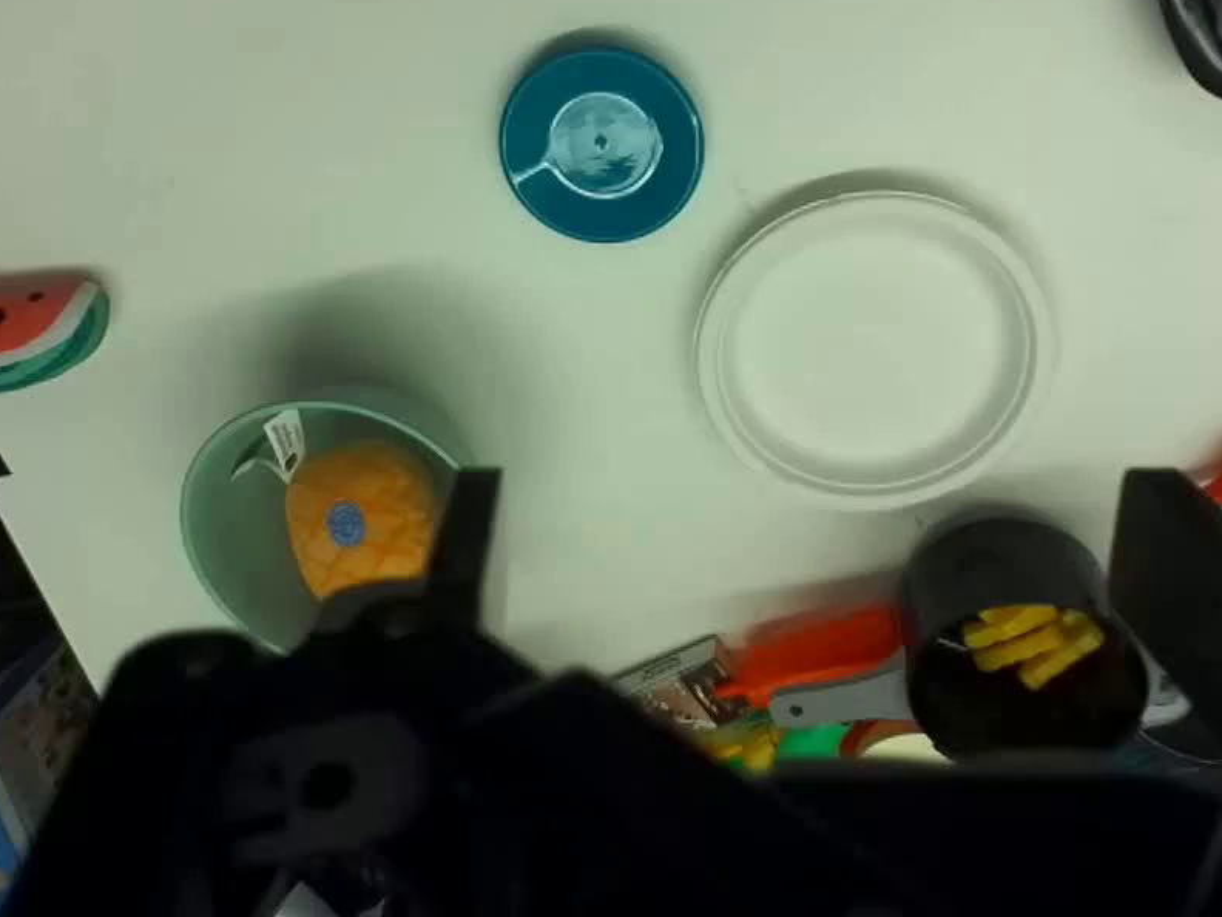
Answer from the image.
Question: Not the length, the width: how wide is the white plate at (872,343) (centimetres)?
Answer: roughly 17.2 cm

